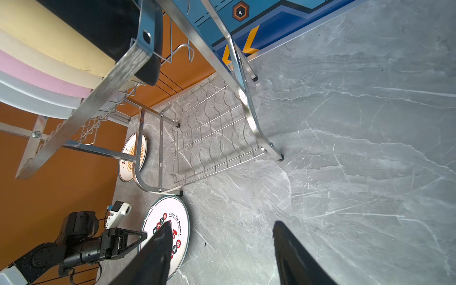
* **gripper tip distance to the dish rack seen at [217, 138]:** 38 cm
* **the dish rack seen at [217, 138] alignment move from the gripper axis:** left 1 cm and down 13 cm
